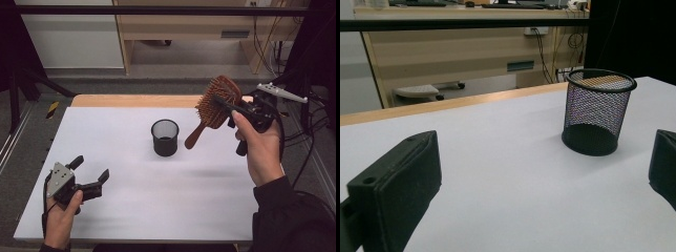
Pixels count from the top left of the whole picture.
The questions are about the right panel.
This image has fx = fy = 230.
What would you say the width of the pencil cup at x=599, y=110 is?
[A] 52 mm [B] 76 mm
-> B
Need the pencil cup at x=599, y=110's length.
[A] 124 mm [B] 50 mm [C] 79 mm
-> A
